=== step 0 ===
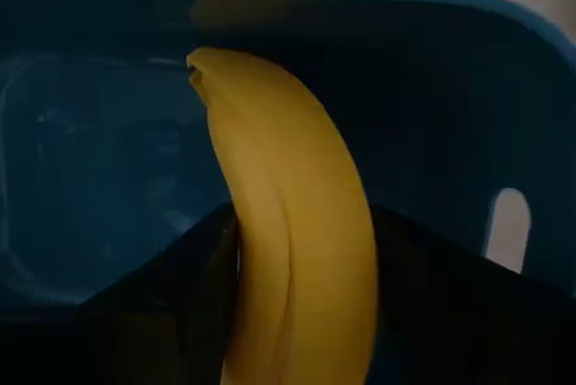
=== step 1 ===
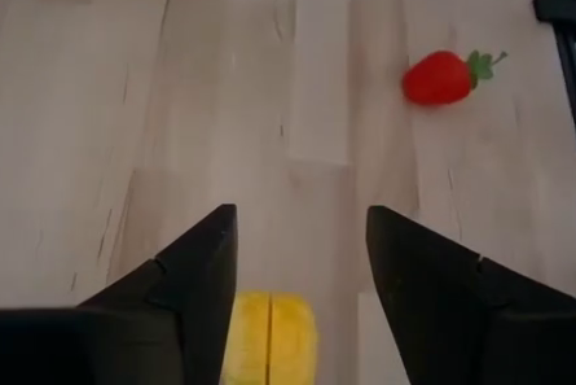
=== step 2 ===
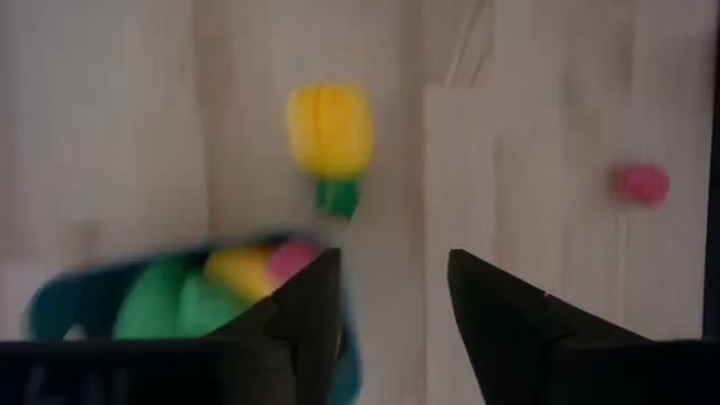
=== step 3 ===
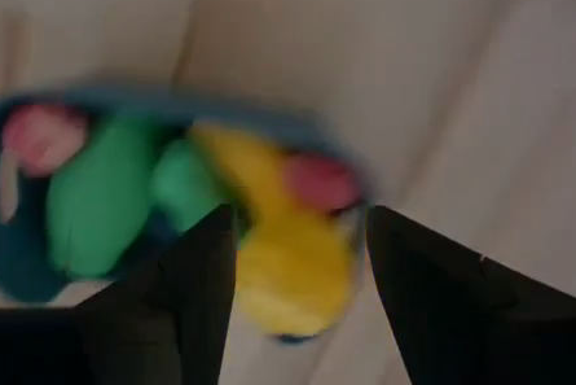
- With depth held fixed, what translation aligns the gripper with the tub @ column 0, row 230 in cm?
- left by 12.0 cm; down by 3.3 cm
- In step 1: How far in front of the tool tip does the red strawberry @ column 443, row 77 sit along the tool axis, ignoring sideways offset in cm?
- 19.5 cm
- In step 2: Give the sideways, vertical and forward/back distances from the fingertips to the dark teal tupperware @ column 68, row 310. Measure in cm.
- left by 16.1 cm; down by 5.8 cm; forward by 5.8 cm
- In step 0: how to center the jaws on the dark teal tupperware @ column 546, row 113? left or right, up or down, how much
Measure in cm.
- right by 4.1 cm; up by 3.7 cm
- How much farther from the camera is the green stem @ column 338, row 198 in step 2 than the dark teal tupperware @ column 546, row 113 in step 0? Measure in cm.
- 13.7 cm
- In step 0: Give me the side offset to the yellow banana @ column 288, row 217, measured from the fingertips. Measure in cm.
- left by 0.5 cm
